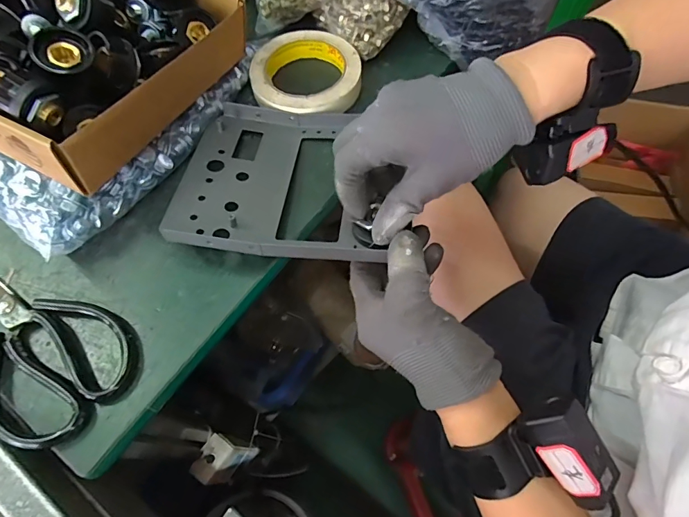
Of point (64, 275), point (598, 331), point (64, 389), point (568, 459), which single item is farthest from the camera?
point (598, 331)

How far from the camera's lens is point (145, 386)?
29.0 cm

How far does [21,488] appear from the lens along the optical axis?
26.2 cm

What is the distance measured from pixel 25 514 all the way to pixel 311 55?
17.10 inches

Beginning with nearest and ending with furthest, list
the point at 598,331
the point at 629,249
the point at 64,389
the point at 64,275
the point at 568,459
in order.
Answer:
the point at 568,459, the point at 64,389, the point at 64,275, the point at 598,331, the point at 629,249

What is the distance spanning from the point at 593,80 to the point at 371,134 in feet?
0.445

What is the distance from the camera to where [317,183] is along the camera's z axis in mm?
356

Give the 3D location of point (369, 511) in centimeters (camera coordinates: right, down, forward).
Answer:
(5.3, 54.6, 89.1)

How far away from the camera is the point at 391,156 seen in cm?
24.8

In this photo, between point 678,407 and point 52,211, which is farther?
point 52,211

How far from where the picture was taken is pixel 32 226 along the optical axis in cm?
30.4

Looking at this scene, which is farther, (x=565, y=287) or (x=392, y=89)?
(x=565, y=287)

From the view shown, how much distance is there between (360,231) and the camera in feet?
0.986

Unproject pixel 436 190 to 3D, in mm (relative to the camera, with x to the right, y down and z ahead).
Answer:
(57, -42, 258)

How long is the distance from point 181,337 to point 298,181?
0.160 metres

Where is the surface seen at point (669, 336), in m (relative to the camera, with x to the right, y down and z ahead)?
(0.201, 0.048, 0.255)

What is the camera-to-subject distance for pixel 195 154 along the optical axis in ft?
1.161

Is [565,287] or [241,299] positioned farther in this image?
[565,287]

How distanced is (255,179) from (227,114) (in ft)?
0.270

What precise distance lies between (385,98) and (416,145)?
0.036m

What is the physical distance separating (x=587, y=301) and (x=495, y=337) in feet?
0.523

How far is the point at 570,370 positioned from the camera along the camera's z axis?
36.3 cm

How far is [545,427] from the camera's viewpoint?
23.9 centimetres
